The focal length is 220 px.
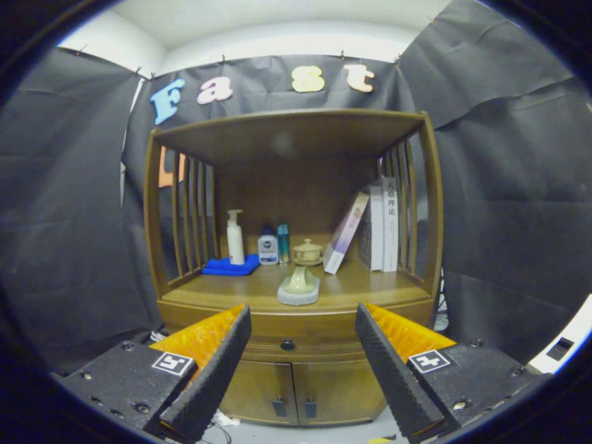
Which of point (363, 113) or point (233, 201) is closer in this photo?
point (363, 113)

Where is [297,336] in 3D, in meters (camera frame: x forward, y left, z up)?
(0.341, -0.001, -0.233)

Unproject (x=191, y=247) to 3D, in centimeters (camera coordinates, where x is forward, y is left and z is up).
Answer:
(56.3, 29.0, -8.3)

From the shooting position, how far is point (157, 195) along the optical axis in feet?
1.21

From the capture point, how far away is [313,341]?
0.34 meters

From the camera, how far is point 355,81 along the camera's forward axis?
3.436ft

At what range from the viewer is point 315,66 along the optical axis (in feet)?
3.52

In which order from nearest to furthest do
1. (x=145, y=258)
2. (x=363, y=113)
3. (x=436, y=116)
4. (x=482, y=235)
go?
(x=363, y=113), (x=482, y=235), (x=436, y=116), (x=145, y=258)

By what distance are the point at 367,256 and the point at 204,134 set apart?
1.687 feet

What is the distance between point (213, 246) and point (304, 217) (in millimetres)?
314

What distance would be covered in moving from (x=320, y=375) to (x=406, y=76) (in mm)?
1721

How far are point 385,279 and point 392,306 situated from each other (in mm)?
131

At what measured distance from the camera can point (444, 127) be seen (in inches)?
30.70

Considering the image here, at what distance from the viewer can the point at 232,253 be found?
62.2 centimetres

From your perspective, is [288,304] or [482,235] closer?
[288,304]

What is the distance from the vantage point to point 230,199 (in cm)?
69.8

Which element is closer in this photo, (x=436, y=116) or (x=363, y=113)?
(x=363, y=113)

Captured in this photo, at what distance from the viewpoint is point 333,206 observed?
0.68 metres

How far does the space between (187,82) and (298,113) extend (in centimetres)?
137.8

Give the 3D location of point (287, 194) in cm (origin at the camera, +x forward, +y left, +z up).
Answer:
(68.6, 2.8, 9.8)

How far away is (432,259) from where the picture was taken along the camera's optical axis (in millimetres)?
336

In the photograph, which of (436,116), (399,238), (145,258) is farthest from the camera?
(145,258)

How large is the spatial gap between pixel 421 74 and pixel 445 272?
125.7cm
